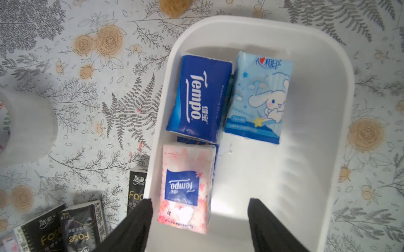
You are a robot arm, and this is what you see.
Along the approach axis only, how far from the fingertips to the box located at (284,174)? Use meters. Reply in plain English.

The gripper's remaining advance to be level with the box located at (284,174) is 0.075 meters.

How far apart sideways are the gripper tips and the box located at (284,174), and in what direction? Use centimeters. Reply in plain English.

I need to move sideways to line up with the box located at (284,174), and the move is 10.7 centimeters right.

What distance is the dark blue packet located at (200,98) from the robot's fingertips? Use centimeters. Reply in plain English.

The distance from the fingertips to the dark blue packet located at (200,98) is 8.3 centimeters.

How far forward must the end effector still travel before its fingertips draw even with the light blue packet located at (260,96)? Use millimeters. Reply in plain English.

Depth-wise, along the approach, the light blue packet located at (260,96) lies in front of the fingers by 61 millimeters.

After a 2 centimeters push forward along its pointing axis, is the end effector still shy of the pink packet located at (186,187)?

yes

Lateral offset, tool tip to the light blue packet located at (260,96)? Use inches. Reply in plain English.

Relative to the jaws, the side-to-side position of the light blue packet located at (260,96) is 2.1 inches right.

